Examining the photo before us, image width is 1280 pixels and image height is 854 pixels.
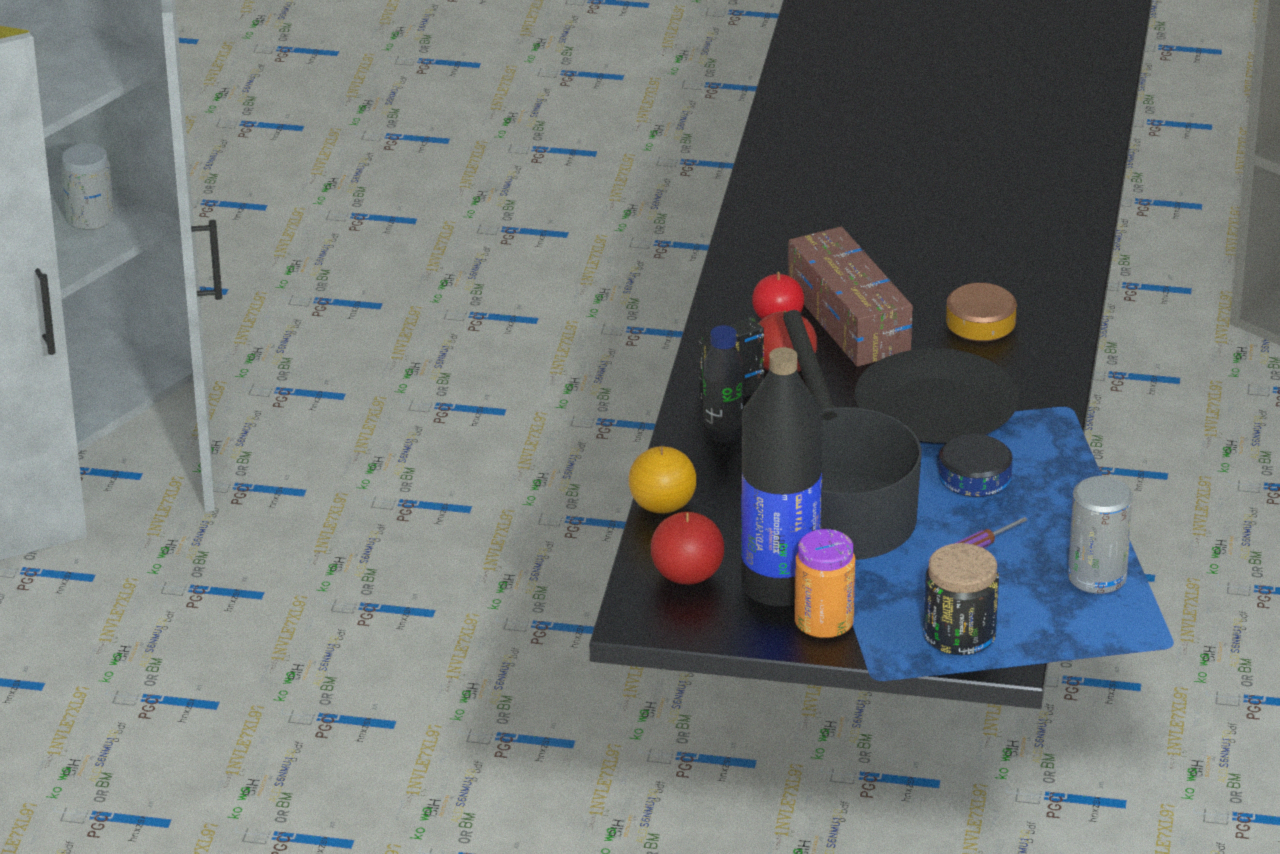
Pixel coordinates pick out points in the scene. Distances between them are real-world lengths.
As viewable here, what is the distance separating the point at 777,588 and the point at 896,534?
17.2 cm

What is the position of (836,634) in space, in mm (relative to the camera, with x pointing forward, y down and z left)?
(4606, 230, -218)

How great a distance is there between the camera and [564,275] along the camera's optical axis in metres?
6.50

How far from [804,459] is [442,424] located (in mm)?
1694

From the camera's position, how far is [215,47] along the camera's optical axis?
7083 millimetres

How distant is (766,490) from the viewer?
4574 millimetres

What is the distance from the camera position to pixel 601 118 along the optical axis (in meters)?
6.88

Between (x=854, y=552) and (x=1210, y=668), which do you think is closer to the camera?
(x=854, y=552)

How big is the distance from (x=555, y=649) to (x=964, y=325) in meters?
0.94

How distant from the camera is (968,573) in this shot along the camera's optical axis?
14.894 ft

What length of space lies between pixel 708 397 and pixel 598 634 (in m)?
0.40

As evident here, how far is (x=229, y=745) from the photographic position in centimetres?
558.0

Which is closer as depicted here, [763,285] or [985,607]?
[985,607]

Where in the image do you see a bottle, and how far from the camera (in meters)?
[779,479], 4.561 meters

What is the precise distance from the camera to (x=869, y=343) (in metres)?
5.03

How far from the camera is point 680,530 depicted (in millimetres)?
4655

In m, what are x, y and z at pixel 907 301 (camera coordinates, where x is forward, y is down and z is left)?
(5.032, -0.152, -0.324)

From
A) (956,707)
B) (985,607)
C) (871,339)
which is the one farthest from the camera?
(956,707)
